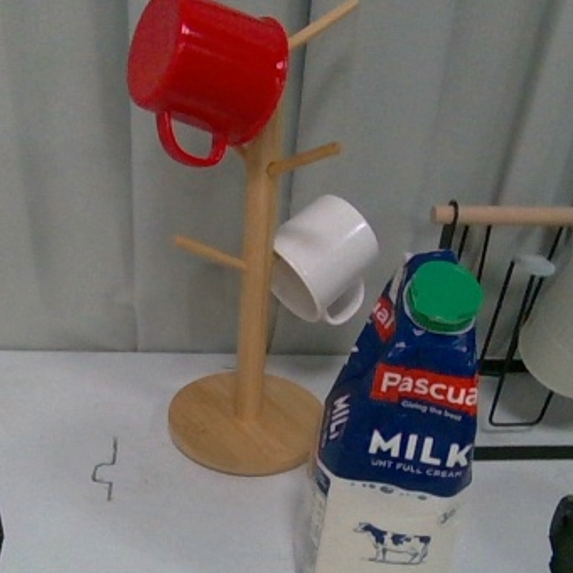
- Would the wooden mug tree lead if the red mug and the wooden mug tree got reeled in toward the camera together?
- No
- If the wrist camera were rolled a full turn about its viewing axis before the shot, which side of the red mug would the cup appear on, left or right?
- Right
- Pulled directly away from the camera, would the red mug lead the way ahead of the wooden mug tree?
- No
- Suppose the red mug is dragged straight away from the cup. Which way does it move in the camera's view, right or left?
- Left
